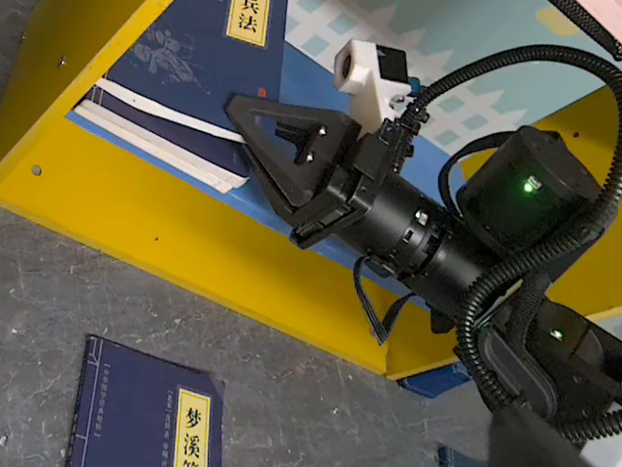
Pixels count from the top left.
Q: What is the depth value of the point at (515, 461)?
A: It's about 10.3 cm away.
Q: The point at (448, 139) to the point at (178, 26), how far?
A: The distance is about 73.1 cm.
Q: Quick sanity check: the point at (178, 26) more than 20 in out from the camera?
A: No
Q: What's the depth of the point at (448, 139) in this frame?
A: Roughly 108.3 cm.
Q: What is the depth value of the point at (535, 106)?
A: Around 103.6 cm.
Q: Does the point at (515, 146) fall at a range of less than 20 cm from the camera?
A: No
